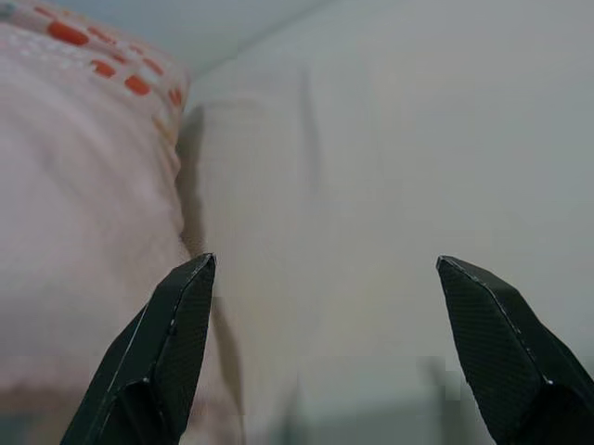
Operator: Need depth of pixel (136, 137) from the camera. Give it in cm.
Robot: Approx. 33.4 cm
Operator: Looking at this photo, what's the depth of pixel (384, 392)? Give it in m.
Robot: Approx. 0.166 m
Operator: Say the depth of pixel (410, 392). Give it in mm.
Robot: Approx. 159 mm
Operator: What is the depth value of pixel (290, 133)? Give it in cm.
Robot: Approx. 41.9 cm
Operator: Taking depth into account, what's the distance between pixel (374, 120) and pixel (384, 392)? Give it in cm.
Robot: Approx. 23.6 cm
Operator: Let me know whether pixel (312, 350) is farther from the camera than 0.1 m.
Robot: Yes
